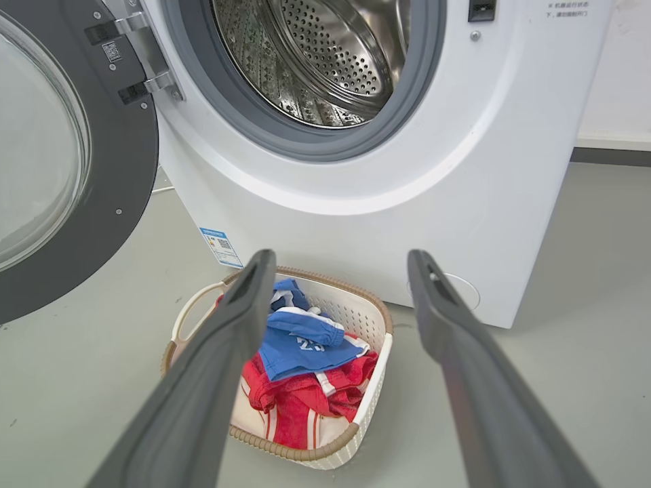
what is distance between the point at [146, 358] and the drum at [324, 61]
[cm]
72.5 centimetres
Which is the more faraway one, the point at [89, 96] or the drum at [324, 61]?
The drum at [324, 61]
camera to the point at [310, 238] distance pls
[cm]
56.1 centimetres
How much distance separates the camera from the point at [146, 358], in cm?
66.4 centimetres
